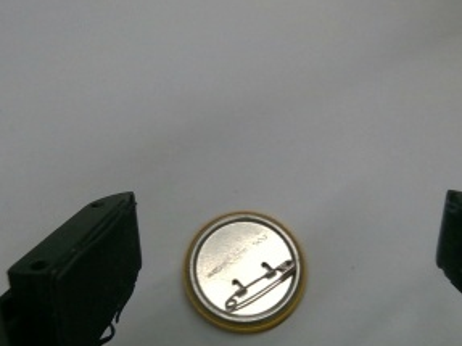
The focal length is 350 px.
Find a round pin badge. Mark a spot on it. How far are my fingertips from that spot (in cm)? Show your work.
Where the fingertips would meet: at (281, 210), depth ≈ 11.4 cm
Round pin badge: at (245, 264), depth ≈ 13.2 cm
Ahead = object depth − fingertip depth = 13.2 − 11.4 = 1.8 cm
Right of the fingertips ≈ -1.2 cm
Down from the fingertips ≈ 2.2 cm
Straight-line distance = √(ahead² + right² + down²) = √(1.8² + (-1.2)² + 2.2²) = 3.1 cm
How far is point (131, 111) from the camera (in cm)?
17.2
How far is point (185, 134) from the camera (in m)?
0.165
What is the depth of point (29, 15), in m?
0.208
